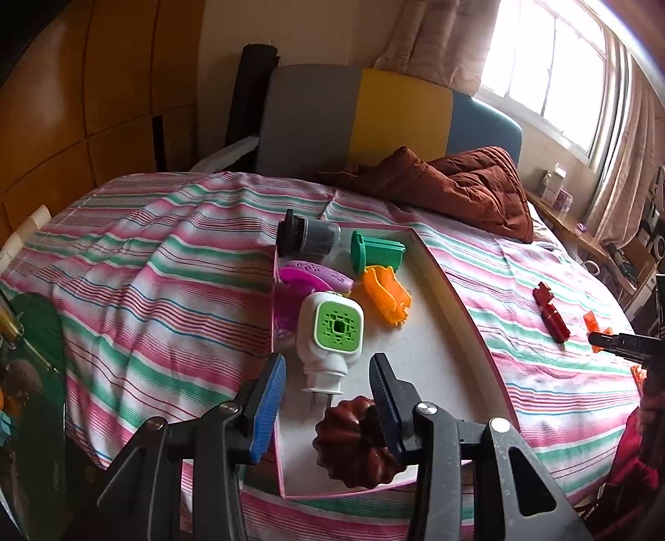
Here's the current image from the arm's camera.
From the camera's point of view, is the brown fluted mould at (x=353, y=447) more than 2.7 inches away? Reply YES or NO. YES.
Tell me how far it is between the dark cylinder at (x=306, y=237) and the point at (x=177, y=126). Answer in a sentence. The distance from the dark cylinder at (x=306, y=237) to the point at (x=177, y=126) is 48.8 inches.
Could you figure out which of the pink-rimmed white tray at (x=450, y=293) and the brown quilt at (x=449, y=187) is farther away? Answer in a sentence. For the pink-rimmed white tray at (x=450, y=293) versus the brown quilt at (x=449, y=187), the deeper object is the brown quilt.
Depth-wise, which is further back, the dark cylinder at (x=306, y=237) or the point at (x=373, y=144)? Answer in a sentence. Of the dark cylinder at (x=306, y=237) and the point at (x=373, y=144), the one farther from the camera is the point at (x=373, y=144).
